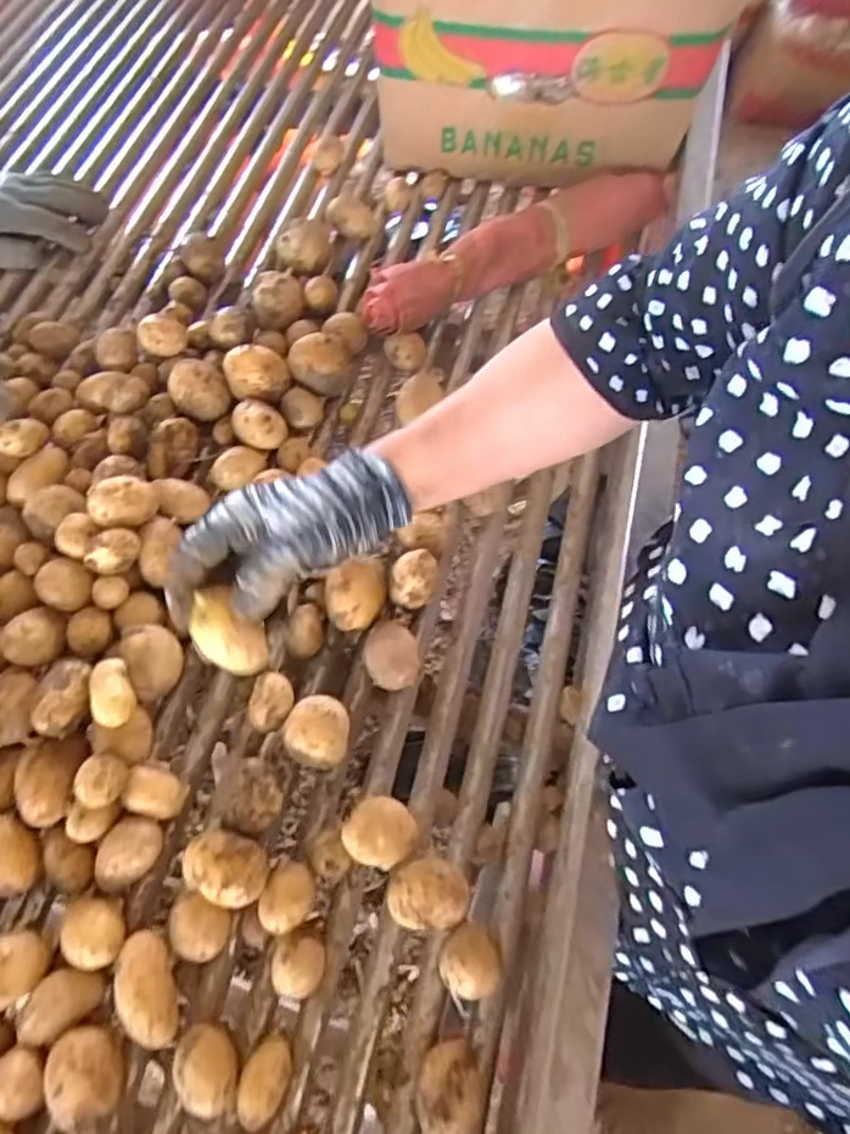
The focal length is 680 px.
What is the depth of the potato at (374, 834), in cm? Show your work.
Endpoints: (340, 834), (418, 833)
Physical size ≈ 4.8 cm
Size in the image = √((418 − 340)² + (834 − 833)²) = 78 px
Depth = focal length × physical size ÷ size in the image = 680 × 4.8 ÷ 78 = 41.8 cm
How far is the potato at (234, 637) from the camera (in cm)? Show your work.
Endpoints: (227, 589), (228, 674)
Physical size ≈ 4.9 cm
Size in the image = √((228 − 227)² + (674 − 589)²) = 85 px
Depth = focal length × physical size ÷ size in the image = 680 × 4.9 ÷ 85 = 39.2 cm
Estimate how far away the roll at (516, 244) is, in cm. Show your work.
Endpoints: (359, 310), (674, 188)
Physical size ≈ 29.8 cm
Size in the image = √((674 − 359)² + (310 − 188)²) = 338 px
Depth = focal length × physical size ÷ size in the image = 680 × 29.8 ÷ 338 = 60.0 cm
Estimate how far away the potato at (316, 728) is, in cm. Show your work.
Endpoints: (317, 695), (317, 769)
Physical size ≈ 4.9 cm
Size in the image = 769 − 695 = 74 px
Depth = focal length × physical size ÷ size in the image = 680 × 4.9 ÷ 74 = 45.0 cm
